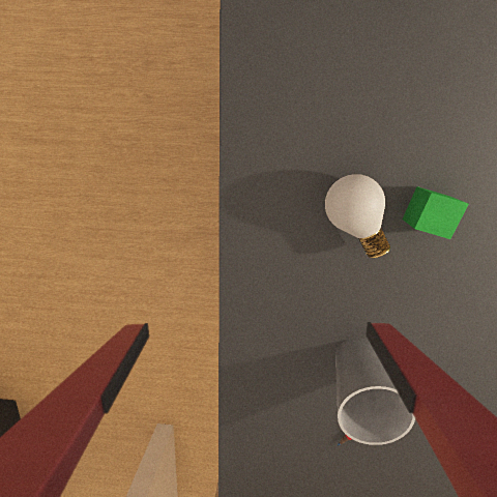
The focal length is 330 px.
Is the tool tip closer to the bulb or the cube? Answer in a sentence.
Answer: The closer one is the bulb.
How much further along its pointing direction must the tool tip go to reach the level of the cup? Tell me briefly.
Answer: The cup: 8.6 in.
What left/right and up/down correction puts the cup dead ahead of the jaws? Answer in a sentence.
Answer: That's 5.3 in right and 9.3 in down.
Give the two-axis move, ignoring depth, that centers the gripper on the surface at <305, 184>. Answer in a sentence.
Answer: Slide 2.1 in right and 0.6 in up.
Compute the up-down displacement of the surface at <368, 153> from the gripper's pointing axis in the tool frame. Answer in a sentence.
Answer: Move 1.9 in up.
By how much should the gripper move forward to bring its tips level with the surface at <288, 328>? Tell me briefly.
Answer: Around 11.0 in forward.
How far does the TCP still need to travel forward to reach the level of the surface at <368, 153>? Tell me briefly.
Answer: Still 10.5 in.
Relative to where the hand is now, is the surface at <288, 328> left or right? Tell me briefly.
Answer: Right, that's it.
